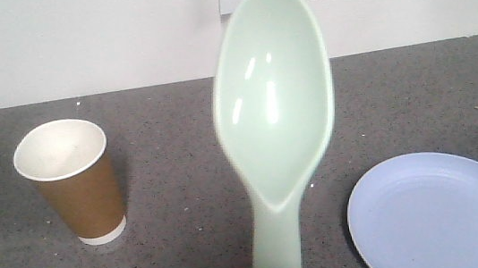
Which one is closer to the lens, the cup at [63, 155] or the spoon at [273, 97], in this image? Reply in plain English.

Out of the cup at [63, 155] and the spoon at [273, 97], closest to the camera is the spoon.

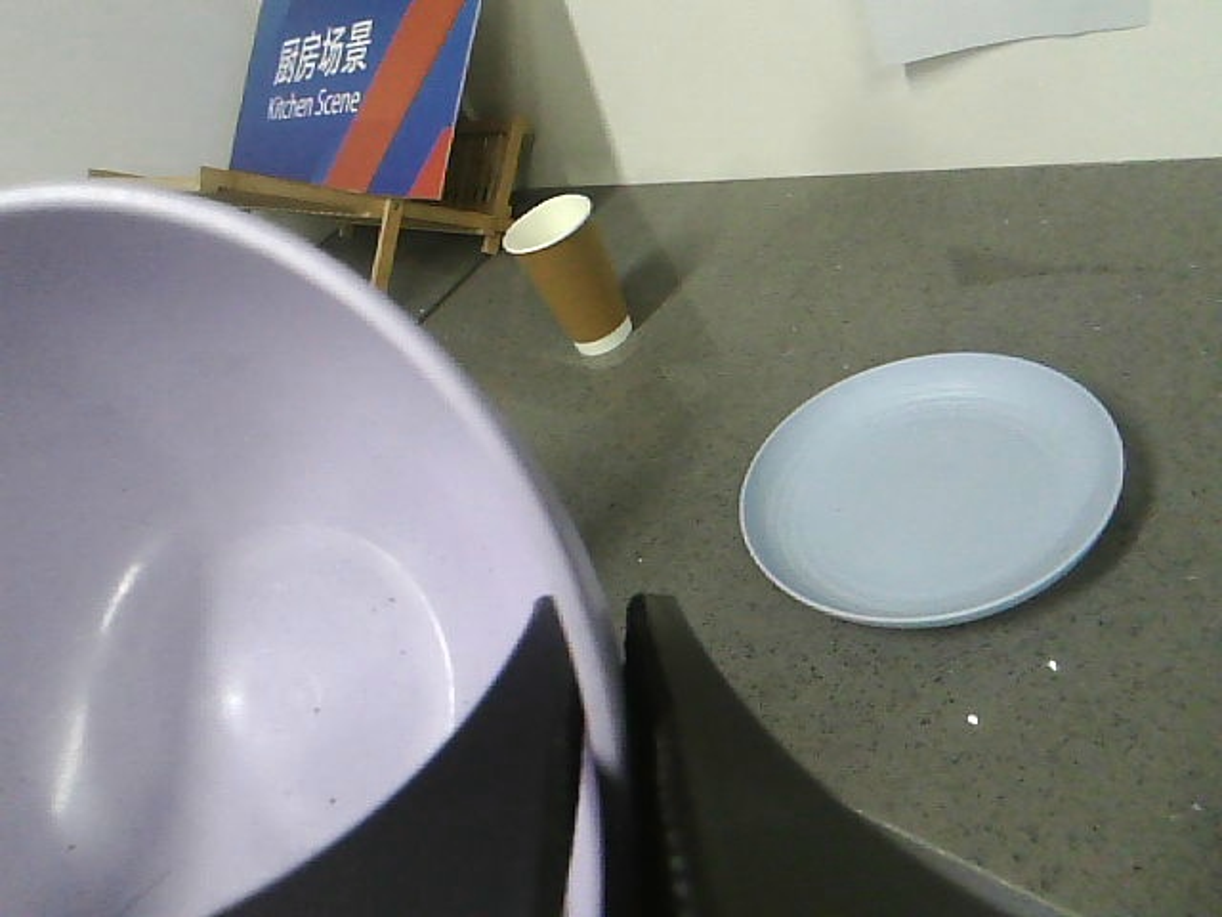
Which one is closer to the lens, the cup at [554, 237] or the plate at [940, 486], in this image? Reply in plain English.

Out of the cup at [554, 237] and the plate at [940, 486], closest to the camera is the plate.

